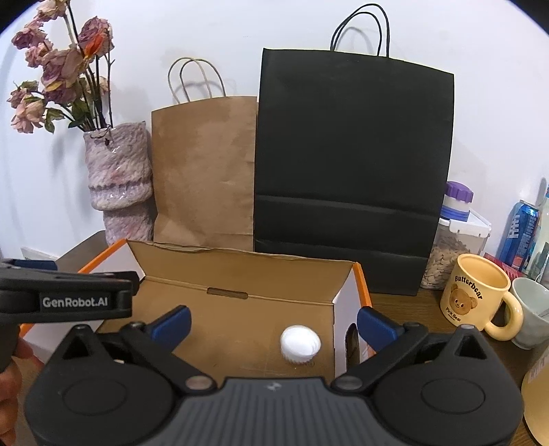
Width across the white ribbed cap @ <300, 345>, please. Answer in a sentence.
The white ribbed cap @ <300, 345> is roughly 4.3 centimetres across.
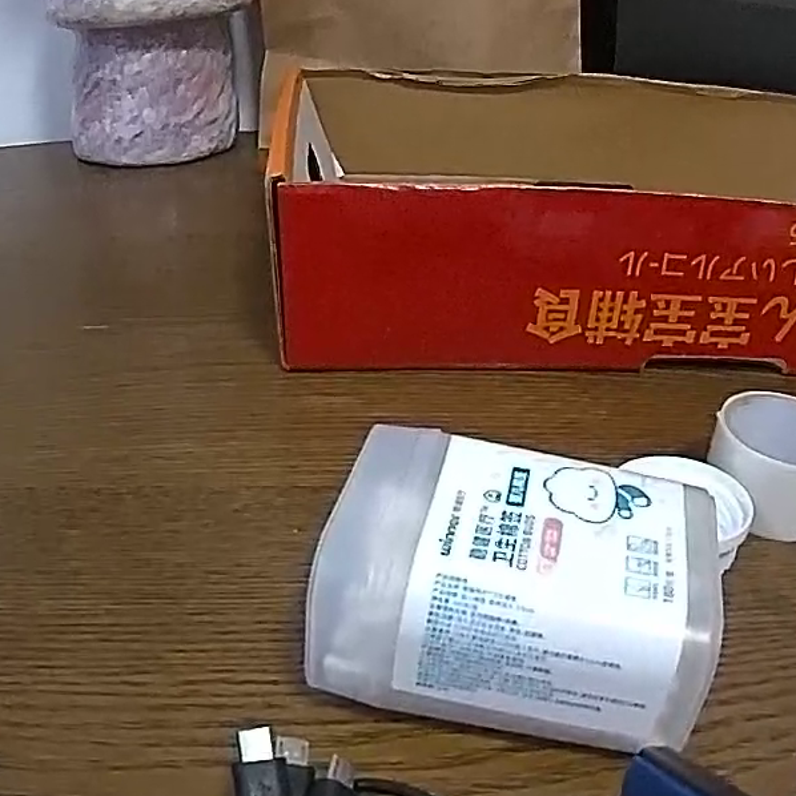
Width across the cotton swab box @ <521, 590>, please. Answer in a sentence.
The cotton swab box @ <521, 590> is roughly 8.4 centimetres across.
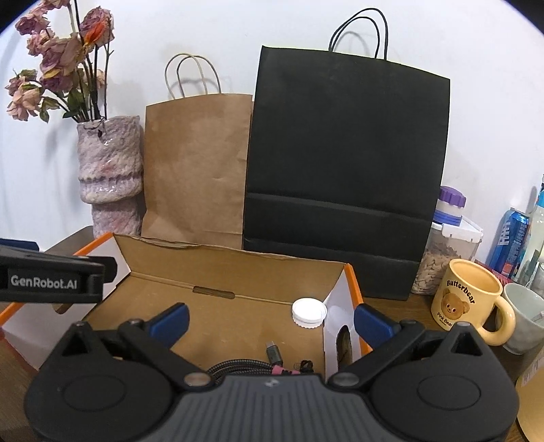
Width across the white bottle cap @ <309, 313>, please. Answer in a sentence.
The white bottle cap @ <309, 313> is roughly 4.3 centimetres across.
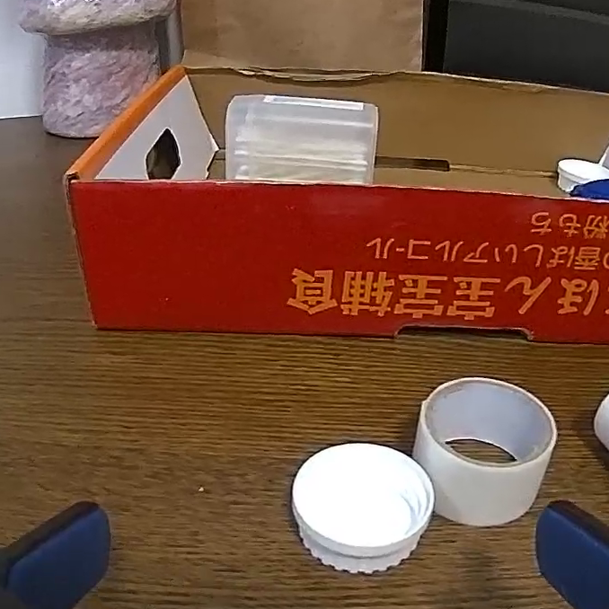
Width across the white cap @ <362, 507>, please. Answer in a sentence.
The white cap @ <362, 507> is roughly 4.1 centimetres across.
